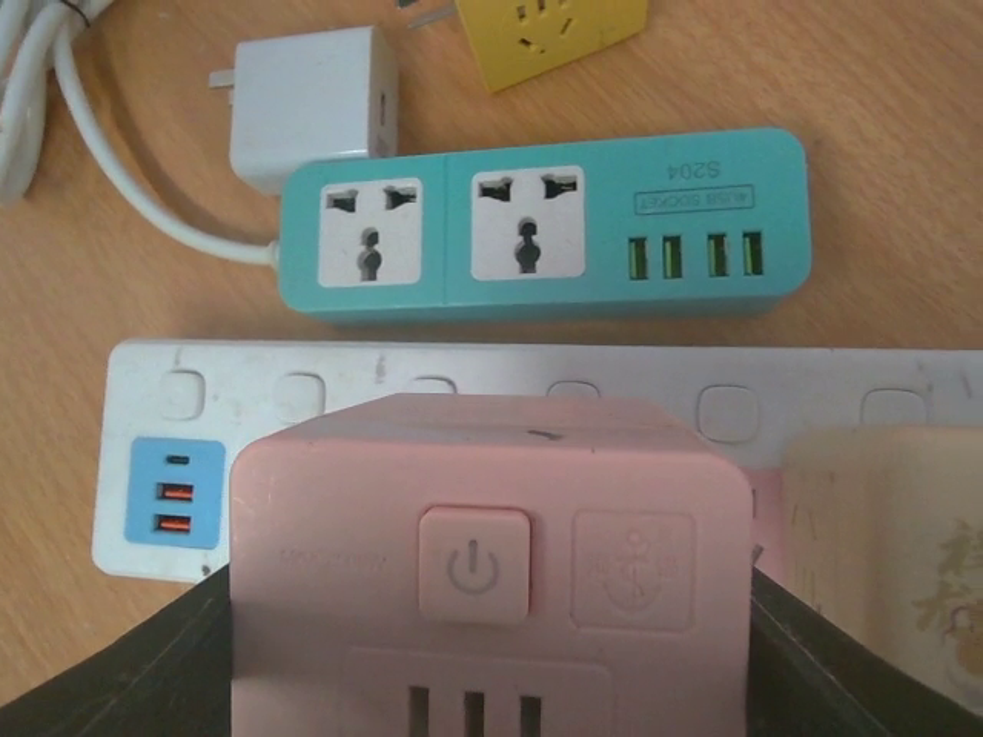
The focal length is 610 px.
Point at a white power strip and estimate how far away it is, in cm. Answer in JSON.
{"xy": [231, 392], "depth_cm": 19.1}
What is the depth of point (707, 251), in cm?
16.9
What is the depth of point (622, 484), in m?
0.065
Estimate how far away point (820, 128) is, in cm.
19.5
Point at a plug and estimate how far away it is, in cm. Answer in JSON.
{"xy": [315, 95], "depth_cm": 19.9}
